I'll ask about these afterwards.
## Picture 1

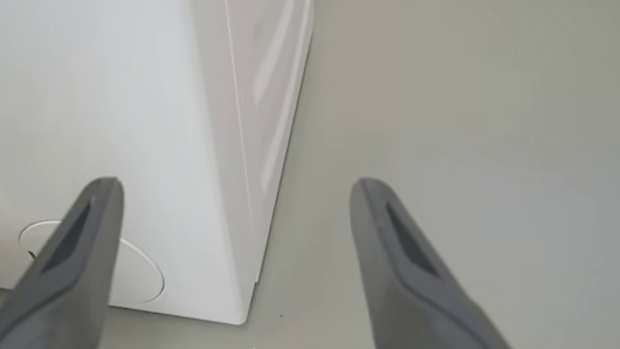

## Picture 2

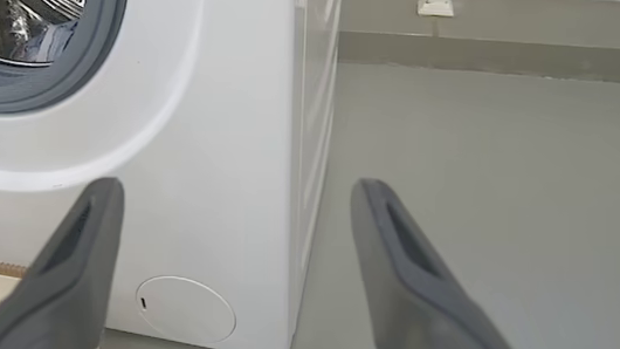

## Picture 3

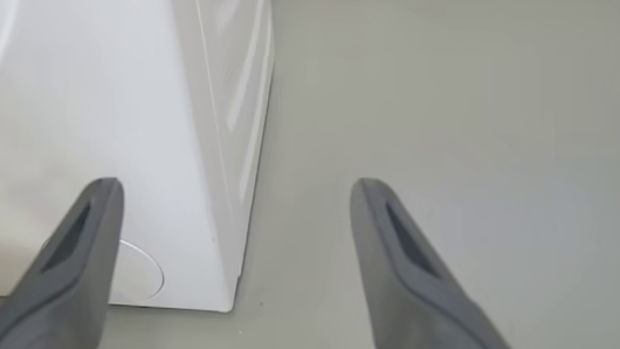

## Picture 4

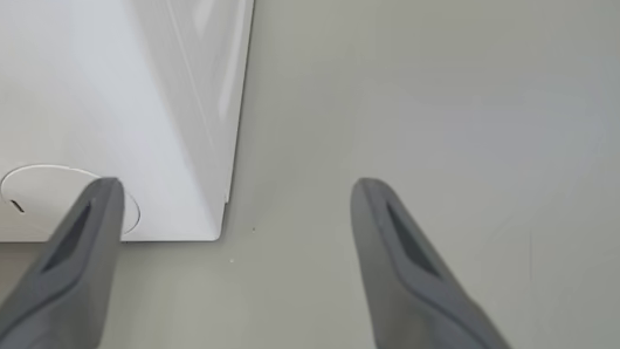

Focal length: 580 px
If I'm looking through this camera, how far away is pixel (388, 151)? Its depth is about 497 millimetres.
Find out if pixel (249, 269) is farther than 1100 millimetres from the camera No
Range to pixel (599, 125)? Depth: 495 millimetres.
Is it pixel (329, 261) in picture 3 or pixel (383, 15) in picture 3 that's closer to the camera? Pretty sure it's pixel (329, 261) in picture 3.
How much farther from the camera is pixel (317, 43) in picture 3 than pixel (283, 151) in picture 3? Roughly 137 millimetres farther from the camera.
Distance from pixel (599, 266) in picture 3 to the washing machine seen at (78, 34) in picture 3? Approximately 471 millimetres.
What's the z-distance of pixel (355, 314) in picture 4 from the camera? 419 millimetres.
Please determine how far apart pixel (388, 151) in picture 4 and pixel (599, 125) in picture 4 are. I'd say 165 millimetres.
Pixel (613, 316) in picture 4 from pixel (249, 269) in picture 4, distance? Around 239 millimetres.
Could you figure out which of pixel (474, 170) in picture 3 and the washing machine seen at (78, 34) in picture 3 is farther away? That's pixel (474, 170) in picture 3.
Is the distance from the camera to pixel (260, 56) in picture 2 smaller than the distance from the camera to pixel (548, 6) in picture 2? Yes
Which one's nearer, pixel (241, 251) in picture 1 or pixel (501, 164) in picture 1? Pixel (241, 251) in picture 1 is closest.
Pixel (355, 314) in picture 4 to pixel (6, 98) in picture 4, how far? Somewhere around 269 millimetres.
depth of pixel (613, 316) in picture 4 The depth is 409 millimetres.
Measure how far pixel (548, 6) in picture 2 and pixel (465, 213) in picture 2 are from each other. I'd say 588 millimetres.
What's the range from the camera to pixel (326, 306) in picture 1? Looks like 441 millimetres.
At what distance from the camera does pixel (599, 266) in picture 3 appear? I'd estimate 544 millimetres.
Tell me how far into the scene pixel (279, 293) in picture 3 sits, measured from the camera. 527 millimetres, roughly.
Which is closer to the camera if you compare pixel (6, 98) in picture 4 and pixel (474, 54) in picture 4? Pixel (6, 98) in picture 4.
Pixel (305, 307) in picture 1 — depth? Its depth is about 441 millimetres.
